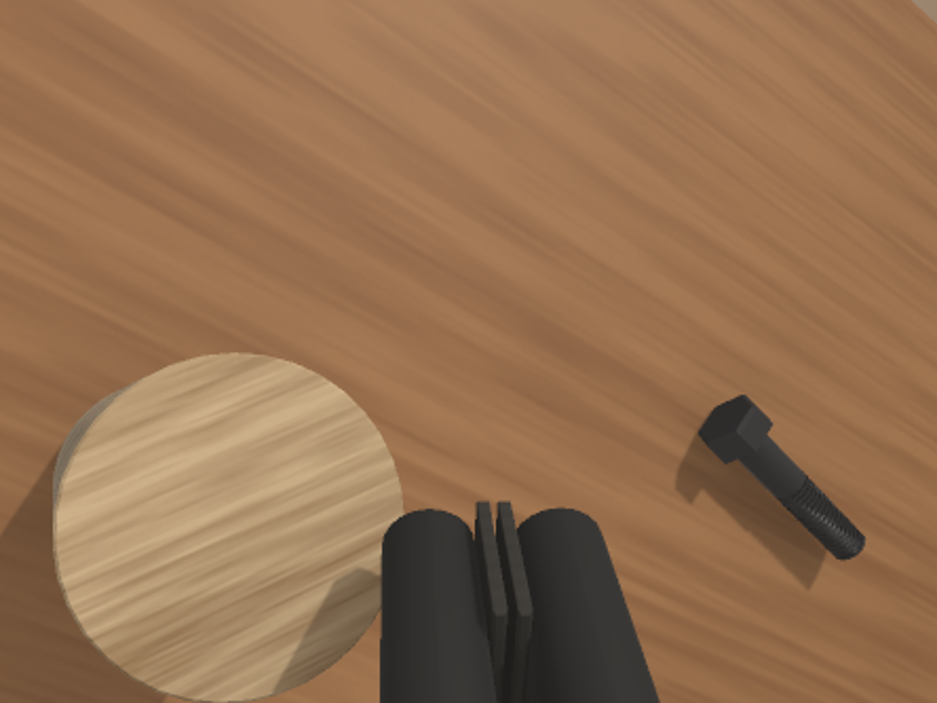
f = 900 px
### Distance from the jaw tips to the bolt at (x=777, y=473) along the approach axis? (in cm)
Along the tool axis, the bolt at (x=777, y=473) sits beyond the tool tip by 8.0 cm.

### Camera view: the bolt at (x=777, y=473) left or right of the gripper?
To bring the tool in line with the bolt at (x=777, y=473), nudge it right.

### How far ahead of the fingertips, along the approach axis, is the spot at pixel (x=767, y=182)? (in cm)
The approach depth from the fingertips to the spot at pixel (x=767, y=182) is about 12.1 cm.

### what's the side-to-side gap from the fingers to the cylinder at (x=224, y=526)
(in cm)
Relative to the jaws, the side-to-side position of the cylinder at (x=224, y=526) is 2.7 cm left.

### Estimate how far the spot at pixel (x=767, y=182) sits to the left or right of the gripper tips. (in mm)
To line the gripper up with the spot at pixel (x=767, y=182), it needs to move 72 mm right.

